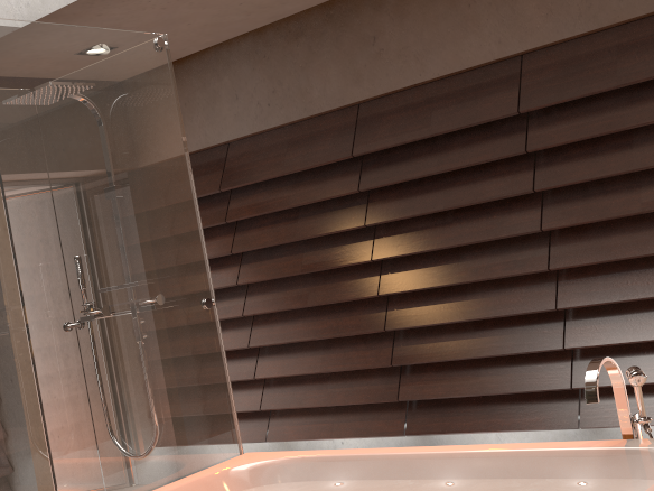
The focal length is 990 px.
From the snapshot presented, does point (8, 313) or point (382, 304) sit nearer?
point (8, 313)

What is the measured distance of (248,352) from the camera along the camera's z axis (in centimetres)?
601

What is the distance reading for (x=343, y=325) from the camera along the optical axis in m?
5.50

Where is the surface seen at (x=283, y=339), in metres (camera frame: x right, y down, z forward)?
(-0.25, 0.54, 5.74)

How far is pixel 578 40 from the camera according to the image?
4691 mm

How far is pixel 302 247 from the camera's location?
568 cm

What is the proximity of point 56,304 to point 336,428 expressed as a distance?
8.52ft

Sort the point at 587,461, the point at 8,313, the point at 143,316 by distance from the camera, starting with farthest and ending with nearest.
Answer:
1. the point at 8,313
2. the point at 143,316
3. the point at 587,461

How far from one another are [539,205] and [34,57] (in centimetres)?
249

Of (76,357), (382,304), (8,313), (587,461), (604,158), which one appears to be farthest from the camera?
(382,304)

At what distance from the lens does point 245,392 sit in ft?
19.7

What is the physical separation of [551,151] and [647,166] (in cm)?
50

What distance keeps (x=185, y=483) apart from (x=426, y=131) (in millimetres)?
2306

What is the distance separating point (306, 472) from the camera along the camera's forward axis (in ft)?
11.9

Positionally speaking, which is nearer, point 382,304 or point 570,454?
point 570,454

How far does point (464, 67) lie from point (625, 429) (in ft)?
7.90

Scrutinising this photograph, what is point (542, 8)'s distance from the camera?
4.70 metres

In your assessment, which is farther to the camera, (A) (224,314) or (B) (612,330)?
(A) (224,314)

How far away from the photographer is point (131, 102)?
3.75 metres

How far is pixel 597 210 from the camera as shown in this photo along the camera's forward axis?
15.0 ft

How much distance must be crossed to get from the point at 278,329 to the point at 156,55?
2302 millimetres

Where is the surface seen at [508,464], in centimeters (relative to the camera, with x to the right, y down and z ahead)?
(57, 69, 315)

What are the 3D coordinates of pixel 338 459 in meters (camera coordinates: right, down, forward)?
(0.04, 0.76, 3.56)
